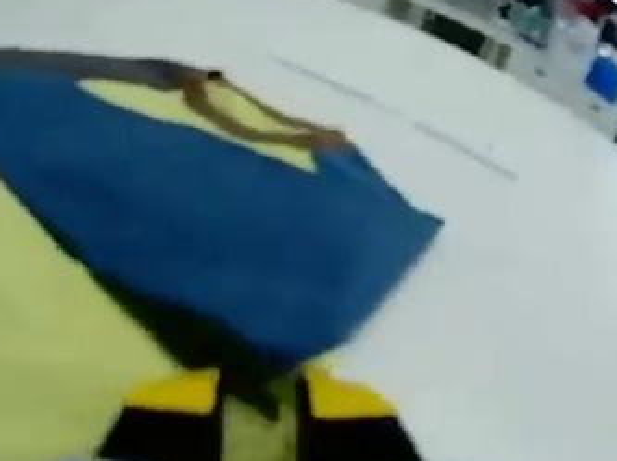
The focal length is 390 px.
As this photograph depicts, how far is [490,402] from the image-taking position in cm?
15.6

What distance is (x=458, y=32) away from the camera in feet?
8.174

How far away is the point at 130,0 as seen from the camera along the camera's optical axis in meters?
0.464

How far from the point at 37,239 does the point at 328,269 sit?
0.132 m

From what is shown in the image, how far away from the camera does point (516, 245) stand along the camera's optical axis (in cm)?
25.9

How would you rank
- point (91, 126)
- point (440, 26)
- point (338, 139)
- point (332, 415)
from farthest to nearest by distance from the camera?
point (440, 26) → point (338, 139) → point (91, 126) → point (332, 415)

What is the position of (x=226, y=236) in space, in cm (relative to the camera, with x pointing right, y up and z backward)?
(-3.7, -0.3, -17.7)

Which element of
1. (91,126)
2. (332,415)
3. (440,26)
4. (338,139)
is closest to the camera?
(332,415)

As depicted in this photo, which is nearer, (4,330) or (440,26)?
(4,330)

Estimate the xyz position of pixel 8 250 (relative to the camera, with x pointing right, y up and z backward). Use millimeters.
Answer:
(-124, -12, -128)

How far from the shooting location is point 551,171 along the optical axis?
0.394 metres

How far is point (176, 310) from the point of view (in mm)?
141

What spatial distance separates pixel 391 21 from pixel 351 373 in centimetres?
86.5

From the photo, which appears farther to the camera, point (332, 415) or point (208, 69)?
point (208, 69)

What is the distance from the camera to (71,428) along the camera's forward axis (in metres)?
0.094

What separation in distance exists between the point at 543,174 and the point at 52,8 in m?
0.664

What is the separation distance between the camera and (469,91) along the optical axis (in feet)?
1.718

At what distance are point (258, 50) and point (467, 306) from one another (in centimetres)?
34.8

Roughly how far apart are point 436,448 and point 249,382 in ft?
0.267

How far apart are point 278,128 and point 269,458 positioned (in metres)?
0.219

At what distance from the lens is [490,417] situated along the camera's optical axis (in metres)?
0.150

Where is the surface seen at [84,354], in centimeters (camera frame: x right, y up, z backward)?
(-7.5, -4.5, -11.3)

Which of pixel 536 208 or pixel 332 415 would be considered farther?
pixel 536 208
